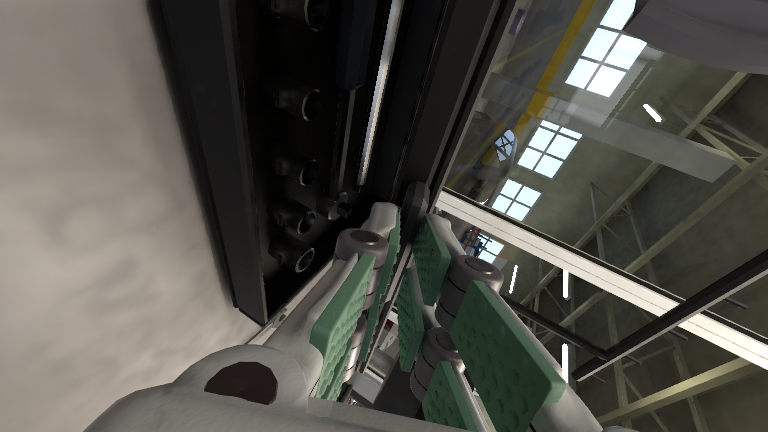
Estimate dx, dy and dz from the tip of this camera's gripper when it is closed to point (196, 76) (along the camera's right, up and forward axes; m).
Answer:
(-0.103, 0.097, 0.020)

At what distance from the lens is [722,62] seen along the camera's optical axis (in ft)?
2.022

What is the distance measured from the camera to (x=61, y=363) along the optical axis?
0.566 ft

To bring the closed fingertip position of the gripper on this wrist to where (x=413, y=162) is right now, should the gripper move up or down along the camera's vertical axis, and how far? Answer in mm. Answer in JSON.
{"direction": "up", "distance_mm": 49}

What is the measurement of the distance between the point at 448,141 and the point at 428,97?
21 mm

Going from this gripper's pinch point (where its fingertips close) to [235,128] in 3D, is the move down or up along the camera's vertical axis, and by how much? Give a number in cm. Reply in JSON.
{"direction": "up", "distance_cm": 7.2}

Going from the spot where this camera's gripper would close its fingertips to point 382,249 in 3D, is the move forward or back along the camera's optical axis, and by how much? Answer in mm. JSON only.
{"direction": "back", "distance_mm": 43}

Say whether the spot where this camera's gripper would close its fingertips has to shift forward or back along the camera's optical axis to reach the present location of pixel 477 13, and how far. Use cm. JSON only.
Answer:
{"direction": "back", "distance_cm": 3.4}

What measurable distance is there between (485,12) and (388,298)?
0.140m

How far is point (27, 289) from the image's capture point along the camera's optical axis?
14.1cm

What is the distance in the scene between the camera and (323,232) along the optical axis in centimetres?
40.1

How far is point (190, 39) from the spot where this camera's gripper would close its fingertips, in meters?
0.147

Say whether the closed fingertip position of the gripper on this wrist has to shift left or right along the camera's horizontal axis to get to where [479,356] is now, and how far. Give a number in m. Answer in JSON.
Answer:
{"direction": "right", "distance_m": 0.017}

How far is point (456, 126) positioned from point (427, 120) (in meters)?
0.012

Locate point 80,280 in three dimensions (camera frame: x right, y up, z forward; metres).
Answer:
(-0.171, -0.036, 0.160)

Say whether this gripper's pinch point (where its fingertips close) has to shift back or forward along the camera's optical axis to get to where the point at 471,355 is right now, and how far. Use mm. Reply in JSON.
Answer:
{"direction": "back", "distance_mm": 53}

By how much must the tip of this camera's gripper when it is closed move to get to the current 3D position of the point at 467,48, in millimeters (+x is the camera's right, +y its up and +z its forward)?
(22, 83, -28)

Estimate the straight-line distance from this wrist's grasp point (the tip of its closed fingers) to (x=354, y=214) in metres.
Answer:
0.322

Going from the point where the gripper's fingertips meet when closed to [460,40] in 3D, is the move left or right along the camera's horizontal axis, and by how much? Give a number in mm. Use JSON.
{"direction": "right", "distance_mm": 20}

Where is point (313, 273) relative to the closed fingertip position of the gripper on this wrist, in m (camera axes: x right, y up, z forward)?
(-0.092, -0.045, 0.220)
